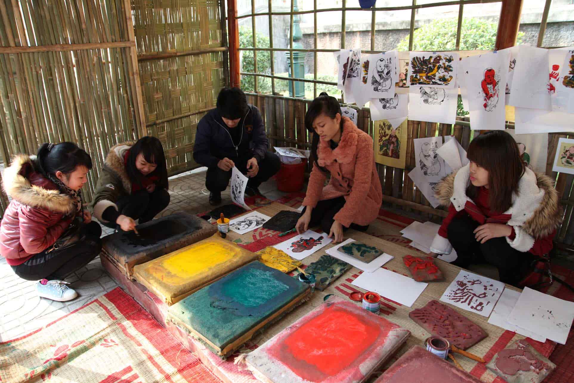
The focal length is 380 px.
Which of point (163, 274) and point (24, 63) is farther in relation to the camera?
point (24, 63)

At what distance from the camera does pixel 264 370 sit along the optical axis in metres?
1.43

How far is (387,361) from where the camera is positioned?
153 cm

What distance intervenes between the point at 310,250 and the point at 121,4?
2443 mm

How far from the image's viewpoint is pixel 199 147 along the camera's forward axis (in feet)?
10.5

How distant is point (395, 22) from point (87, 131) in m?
3.40

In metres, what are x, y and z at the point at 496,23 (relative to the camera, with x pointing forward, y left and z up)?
(2.45, -1.34, 1.08)

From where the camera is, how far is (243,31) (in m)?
4.61

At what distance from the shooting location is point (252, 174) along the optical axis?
324 cm

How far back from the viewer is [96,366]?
1704 millimetres

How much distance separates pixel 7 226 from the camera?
6.69 ft

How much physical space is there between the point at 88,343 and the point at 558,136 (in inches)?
107

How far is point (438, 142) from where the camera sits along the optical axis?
268cm

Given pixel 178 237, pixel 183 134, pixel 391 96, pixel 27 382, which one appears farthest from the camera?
pixel 183 134

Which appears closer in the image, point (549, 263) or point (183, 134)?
point (549, 263)

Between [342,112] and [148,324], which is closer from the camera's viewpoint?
[148,324]

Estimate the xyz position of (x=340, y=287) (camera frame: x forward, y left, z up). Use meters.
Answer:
(2.04, -0.29, -0.51)

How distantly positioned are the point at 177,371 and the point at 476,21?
4.31m

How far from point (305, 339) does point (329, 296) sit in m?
0.34

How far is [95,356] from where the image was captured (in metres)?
1.76

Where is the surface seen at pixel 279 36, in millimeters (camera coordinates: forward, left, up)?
(4500, 88, 1817)

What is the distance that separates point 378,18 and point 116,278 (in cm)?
264

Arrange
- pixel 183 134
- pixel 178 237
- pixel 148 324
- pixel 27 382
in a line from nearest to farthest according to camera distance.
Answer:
pixel 27 382
pixel 148 324
pixel 178 237
pixel 183 134
